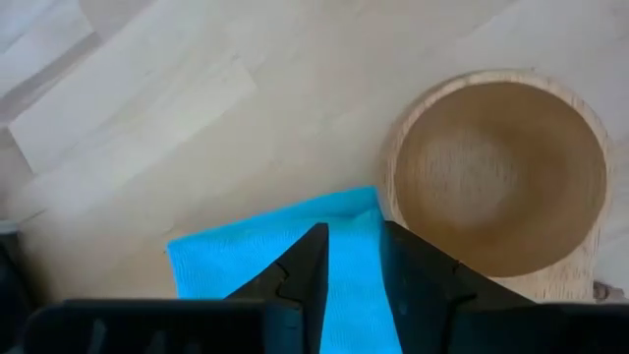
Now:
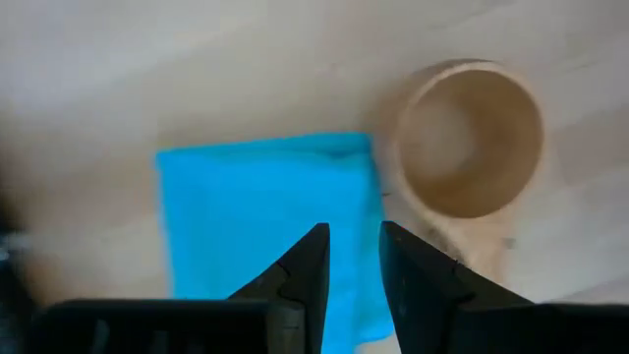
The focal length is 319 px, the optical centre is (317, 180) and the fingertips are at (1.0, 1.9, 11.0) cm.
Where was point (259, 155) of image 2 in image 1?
[262, 228]
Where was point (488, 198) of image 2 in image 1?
[545, 243]
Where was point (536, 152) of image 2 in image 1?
[599, 173]
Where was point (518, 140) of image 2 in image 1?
[568, 161]
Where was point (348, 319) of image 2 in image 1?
out of view
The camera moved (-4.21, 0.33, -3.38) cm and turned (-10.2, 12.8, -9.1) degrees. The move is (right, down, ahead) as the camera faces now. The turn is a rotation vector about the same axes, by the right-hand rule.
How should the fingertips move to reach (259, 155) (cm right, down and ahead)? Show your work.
In image 1: (262, 228)
Lens distortion: small
Corrected for the turn = (262, 228) rotated by (10.2, -12.8, 9.1) degrees = (182, 156)
Disparity in x = 182 - 259 = -77 px
Pixels from centre = 182 - 317 = -135 px
Depth = (focal length · move right - pixels from centre · move ahead) / disparity = (319 · (-4.21) - (-135) · (-3.38)) / (-77) = (-1342.99 - 456.3) / (-77) = -1799.29 / (-77) = 23.4 cm
Right of the camera = (x - centre x) · depth / focal length = (259 - 317) · 23.4 / 319 = -4.3 cm
Down from the camera = (y - centre y) · depth / focal length = (155 - 180) · 23.4 / 319 = -1.8 cm
From the fingertips = (right, down, depth) - fingertips = (-4.3, -1.8, 23.4) - (1.0, 1.9, 11.0) = (-5.3, -3.7, 12.4) cm
Between the fingers? no
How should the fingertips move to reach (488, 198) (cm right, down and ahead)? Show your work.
In image 1: (545, 243)
Lens distortion: small
Corrected for the turn = (545, 243) rotated by (10.2, -12.8, 9.1) degrees = (440, 207)
Disparity in x = 440 - 488 = -48 px
Pixels from centre = 440 - 317 = 123 px
Depth = (focal length · move right - pixels from centre · move ahead) / disparity = (319 · (-4.21) - 123 · (-3.38)) / (-48) = (-1342.99 - (-415.74)) / (-48) = -927.25 / (-48) = 19.3 cm
Right of the camera = (x - centre x) · depth / focal length = (488 - 317) · 19.3 / 319 = 10.3 cm
Down from the camera = (y - centre y) · depth / focal length = (198 - 180) · 19.3 / 319 = 1.1 cm
From the fingertips = (right, down, depth) - fingertips = (10.3, 1.1, 19.3) - (1.0, 1.9, 11.0) = (9.3, -0.8, 8.3) cm
Between the fingers? no
